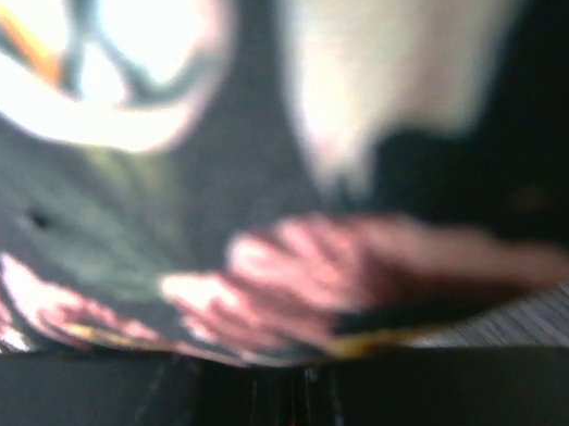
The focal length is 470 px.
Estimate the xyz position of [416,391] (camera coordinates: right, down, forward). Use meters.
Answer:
(0.009, 0.013, 0.033)

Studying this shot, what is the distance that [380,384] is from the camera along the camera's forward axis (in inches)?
1.25

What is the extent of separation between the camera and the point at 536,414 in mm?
30

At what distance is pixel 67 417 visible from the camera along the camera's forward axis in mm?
31

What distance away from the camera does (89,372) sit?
0.111ft

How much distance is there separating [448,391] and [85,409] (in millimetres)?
25

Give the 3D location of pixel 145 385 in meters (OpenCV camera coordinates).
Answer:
(-0.009, 0.012, 0.032)

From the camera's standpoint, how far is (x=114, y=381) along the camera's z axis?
34mm

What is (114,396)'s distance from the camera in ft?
0.107

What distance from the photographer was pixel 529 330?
0.094 meters

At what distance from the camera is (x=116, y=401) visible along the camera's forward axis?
0.106 ft

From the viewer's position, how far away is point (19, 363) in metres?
0.034

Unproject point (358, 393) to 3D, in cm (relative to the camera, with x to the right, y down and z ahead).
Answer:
(0.6, 1.4, 3.7)
